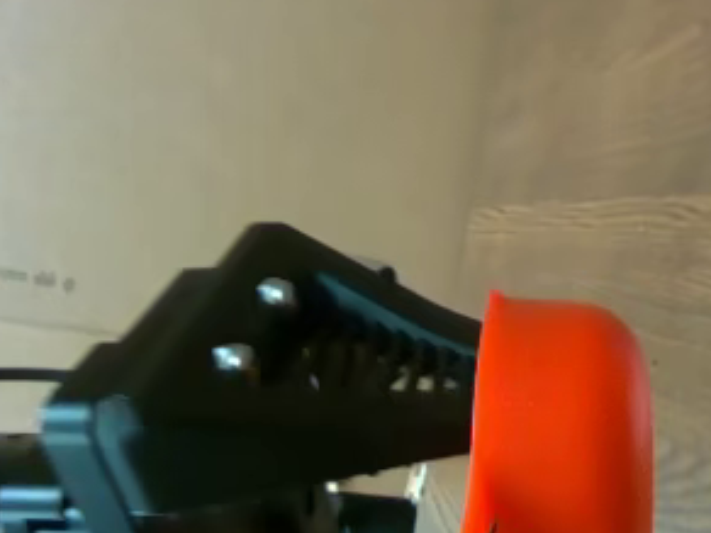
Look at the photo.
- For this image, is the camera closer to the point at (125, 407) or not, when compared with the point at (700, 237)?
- Yes
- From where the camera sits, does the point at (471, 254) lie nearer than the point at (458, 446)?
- No
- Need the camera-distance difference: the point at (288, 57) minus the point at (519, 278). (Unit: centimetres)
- 18.1 cm
